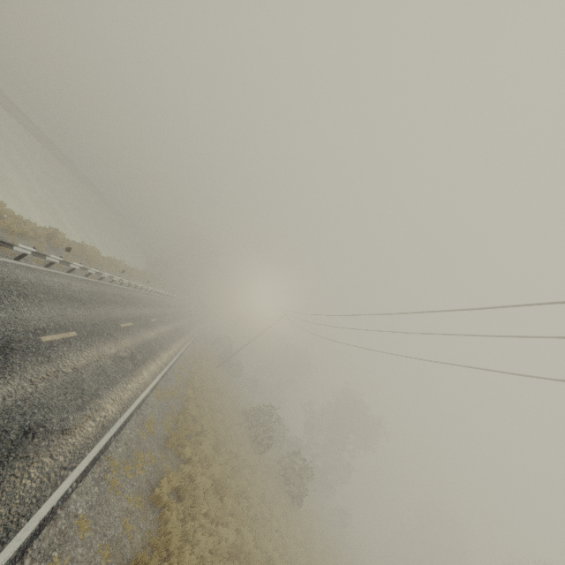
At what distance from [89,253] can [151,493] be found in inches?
698

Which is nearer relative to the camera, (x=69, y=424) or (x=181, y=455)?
(x=69, y=424)

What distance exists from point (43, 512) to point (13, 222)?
43.0 feet

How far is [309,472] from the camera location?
77.0 feet

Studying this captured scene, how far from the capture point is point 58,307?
1122cm

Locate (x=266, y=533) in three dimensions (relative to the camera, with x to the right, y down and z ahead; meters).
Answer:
(-0.79, 12.17, 13.69)

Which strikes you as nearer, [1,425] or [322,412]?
[1,425]

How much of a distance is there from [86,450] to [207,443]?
8.41m

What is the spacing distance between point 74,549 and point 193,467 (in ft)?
23.3

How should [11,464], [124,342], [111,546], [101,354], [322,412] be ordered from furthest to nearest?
1. [322,412]
2. [124,342]
3. [101,354]
4. [111,546]
5. [11,464]

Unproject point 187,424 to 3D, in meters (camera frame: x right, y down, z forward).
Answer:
(-4.62, 6.90, 13.77)

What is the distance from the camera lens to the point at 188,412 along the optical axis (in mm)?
16344

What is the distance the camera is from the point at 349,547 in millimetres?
30688

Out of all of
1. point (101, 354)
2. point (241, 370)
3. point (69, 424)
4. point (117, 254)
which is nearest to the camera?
point (69, 424)

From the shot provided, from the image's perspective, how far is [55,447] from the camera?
6629 millimetres

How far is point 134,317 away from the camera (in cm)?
1962

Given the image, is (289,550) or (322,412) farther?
(322,412)

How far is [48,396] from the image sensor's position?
24.5 ft

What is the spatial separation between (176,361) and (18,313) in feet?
47.2

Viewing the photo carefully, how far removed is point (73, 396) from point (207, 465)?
865cm

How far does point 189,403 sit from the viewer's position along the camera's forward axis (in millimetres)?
16969
